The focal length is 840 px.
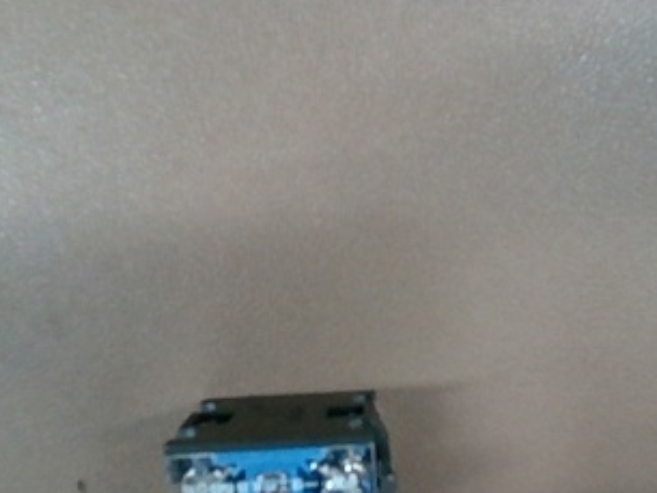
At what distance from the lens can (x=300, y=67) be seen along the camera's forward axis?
143mm

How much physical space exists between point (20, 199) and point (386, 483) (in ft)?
0.262

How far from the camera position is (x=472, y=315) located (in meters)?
0.147

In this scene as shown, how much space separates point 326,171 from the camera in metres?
0.145

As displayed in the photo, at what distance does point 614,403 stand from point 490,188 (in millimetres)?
45

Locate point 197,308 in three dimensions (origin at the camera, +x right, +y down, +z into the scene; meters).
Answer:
(-0.023, 0.011, 0.150)

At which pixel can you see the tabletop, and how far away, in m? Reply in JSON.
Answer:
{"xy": [354, 72], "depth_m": 0.143}

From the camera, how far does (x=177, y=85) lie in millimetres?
145

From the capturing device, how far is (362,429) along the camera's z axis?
13.2 centimetres

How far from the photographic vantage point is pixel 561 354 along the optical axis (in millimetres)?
147

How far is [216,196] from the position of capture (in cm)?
14.7

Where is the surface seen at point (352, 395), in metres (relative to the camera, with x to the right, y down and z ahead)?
(0.004, 0.027, 0.148)

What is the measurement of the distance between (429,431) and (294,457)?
0.033 m

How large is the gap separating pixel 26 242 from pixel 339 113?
59 mm

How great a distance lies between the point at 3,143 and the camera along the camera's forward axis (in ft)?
0.485
